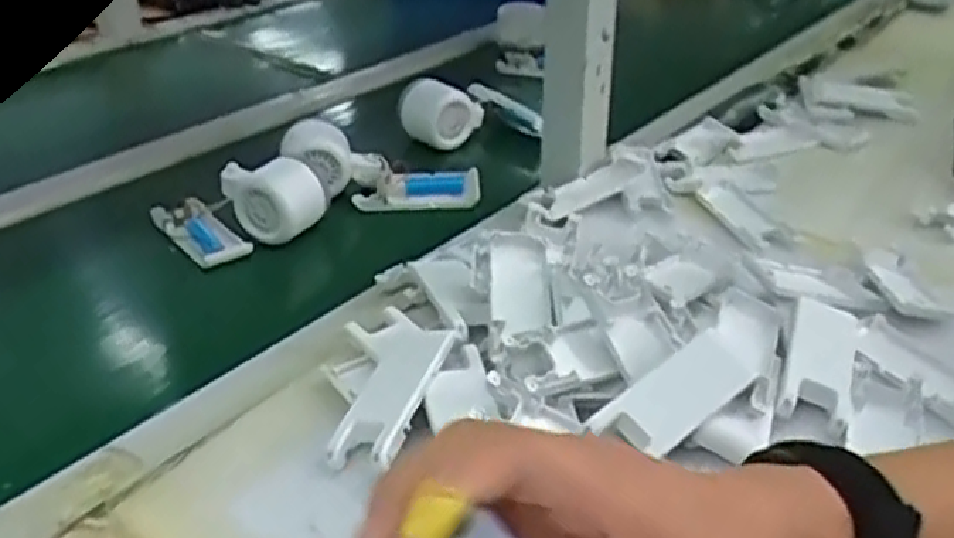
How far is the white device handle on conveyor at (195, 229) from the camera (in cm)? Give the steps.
Edges: (150, 210), (253, 249)
Real size ≈ 8.6 cm
Apparent size = √((253 − 150)² + (249 − 210)²) = 110 px
Focal length ≈ 920 px
Depth = focal length × real size / apparent size = 920 × 8.6 / 110 = 71.9 cm
